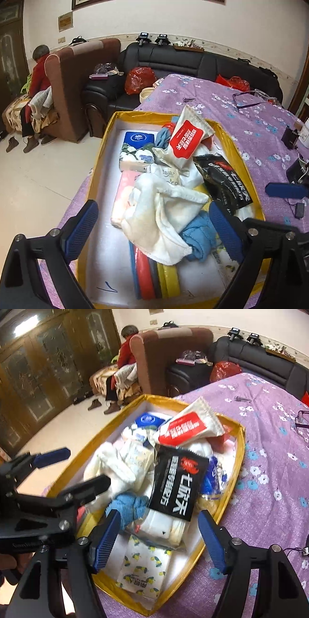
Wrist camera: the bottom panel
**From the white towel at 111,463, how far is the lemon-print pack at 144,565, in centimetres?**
Roughly 12.6 centimetres in a straight line.

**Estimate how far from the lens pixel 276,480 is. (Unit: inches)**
Approximately 7.4 inches.

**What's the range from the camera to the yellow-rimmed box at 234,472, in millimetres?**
Depth: 182 millimetres.

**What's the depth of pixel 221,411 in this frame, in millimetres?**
It's 311 millimetres away.

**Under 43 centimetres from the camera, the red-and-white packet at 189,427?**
Yes.

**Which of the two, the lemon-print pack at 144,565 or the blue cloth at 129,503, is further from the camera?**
That's the blue cloth.

